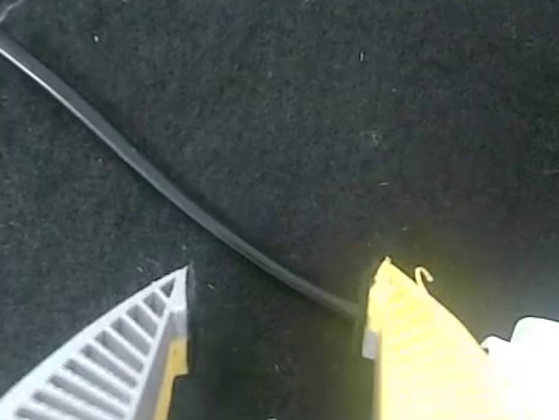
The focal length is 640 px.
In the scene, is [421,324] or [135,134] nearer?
[421,324]

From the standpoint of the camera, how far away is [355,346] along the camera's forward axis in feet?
0.483

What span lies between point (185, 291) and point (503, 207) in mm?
84

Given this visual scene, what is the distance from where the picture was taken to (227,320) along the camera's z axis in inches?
5.65

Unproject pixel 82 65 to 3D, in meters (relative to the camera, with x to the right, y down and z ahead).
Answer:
(-0.045, -0.033, 0.143)

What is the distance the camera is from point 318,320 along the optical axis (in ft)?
0.481

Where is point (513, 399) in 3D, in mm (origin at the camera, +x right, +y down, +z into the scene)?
(33, 26, 91)

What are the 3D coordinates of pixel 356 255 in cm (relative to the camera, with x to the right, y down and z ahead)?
(1.8, 1.1, 14.9)

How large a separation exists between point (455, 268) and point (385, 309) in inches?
1.85

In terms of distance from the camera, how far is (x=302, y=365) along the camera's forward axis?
5.72 inches

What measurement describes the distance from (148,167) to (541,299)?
3.83 inches

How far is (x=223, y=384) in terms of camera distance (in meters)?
0.142

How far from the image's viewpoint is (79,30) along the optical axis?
0.471ft

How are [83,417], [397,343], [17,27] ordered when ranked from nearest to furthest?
[83,417]
[397,343]
[17,27]

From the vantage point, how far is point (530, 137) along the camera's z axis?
6.21 inches

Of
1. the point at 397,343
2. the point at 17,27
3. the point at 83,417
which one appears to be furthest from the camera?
the point at 17,27

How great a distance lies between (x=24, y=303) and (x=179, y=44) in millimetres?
67

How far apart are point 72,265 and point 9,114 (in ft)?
0.119

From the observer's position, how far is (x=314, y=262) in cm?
14.7

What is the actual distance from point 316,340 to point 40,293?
6.2 cm

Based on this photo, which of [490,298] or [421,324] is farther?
[490,298]

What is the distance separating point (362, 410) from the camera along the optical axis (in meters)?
0.146

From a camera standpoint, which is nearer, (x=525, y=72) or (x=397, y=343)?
(x=397, y=343)
